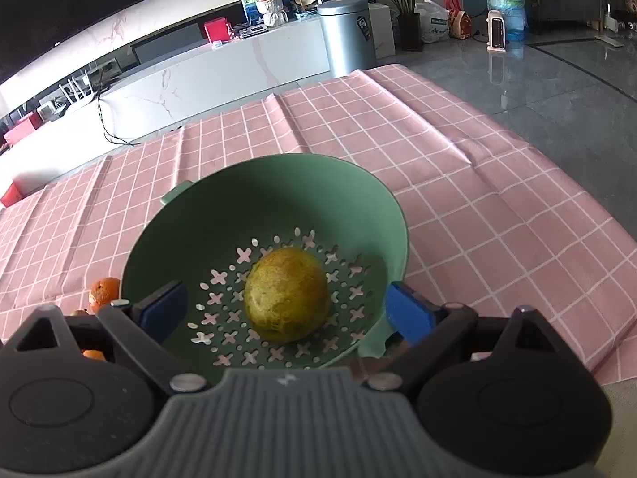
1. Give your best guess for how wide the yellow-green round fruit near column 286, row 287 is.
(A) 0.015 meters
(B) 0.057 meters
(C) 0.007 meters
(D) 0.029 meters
(B) 0.057 meters
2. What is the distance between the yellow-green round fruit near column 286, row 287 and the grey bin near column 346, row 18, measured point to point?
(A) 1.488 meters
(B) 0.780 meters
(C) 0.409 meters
(A) 1.488 meters
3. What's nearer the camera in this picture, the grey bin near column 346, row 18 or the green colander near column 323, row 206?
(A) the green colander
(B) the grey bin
(A) the green colander
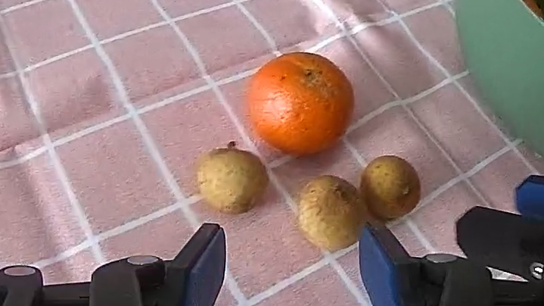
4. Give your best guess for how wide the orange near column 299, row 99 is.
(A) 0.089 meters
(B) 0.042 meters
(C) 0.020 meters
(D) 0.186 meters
(B) 0.042 meters
